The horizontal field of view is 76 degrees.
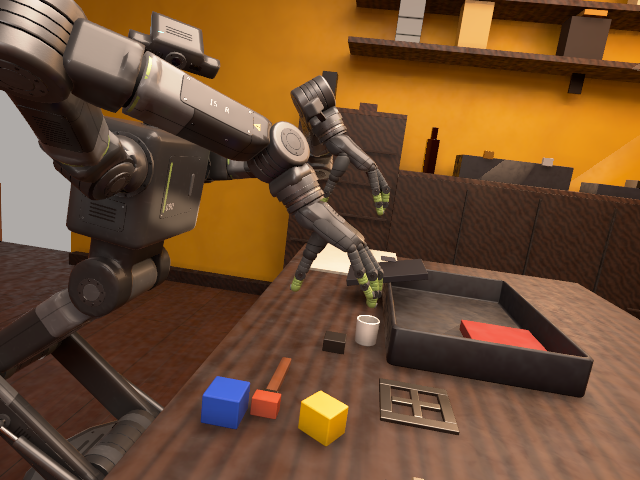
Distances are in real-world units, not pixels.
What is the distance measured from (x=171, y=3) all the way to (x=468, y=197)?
259.8 centimetres

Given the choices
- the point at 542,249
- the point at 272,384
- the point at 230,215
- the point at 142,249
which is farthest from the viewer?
the point at 230,215

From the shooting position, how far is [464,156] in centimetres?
272.2

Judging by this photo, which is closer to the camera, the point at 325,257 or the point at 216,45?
the point at 325,257

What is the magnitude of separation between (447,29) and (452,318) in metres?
2.439

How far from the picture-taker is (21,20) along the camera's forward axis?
14.85 inches

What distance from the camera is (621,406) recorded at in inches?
33.80

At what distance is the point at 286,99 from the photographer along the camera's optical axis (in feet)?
10.244

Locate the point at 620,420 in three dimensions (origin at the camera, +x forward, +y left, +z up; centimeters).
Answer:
(80.5, -58.6, -35.2)

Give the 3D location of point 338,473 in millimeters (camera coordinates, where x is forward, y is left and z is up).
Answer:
(579, -26, -327)

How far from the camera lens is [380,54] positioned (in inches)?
114.03

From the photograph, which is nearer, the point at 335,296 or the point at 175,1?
the point at 335,296

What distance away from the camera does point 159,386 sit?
1954mm

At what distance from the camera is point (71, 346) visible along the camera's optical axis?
1192 mm

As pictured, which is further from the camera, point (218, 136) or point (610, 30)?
point (610, 30)

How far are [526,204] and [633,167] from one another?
97.2cm

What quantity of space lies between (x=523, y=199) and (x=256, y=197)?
1.920m

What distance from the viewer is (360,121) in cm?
269.8

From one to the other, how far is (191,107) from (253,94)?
2.860 m

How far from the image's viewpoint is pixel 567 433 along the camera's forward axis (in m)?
0.741

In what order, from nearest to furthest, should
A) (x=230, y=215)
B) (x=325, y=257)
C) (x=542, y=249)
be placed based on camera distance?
(x=325, y=257)
(x=542, y=249)
(x=230, y=215)

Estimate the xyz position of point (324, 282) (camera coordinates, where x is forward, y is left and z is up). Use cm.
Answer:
(145.6, -1.6, -15.0)

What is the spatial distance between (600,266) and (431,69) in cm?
173.6
